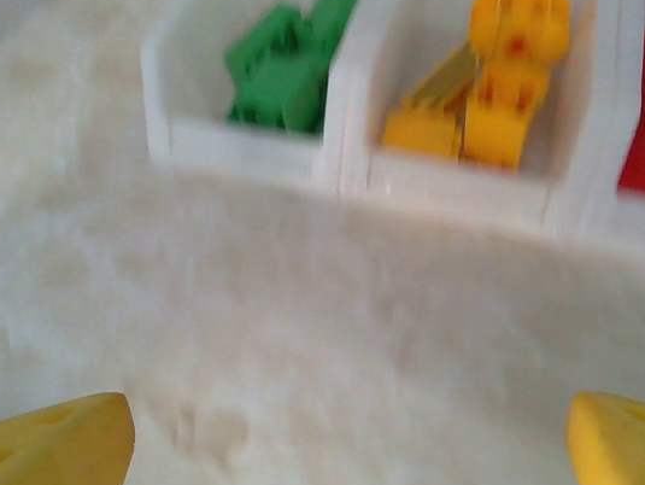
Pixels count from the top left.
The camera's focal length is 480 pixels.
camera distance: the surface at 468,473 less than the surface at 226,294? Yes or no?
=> Yes.
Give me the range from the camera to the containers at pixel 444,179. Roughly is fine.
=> Somewhere near 24 cm.
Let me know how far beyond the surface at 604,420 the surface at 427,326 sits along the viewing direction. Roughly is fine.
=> The surface at 427,326 is 17 cm farther back.
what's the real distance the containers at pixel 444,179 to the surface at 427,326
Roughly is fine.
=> About 8 cm apart.
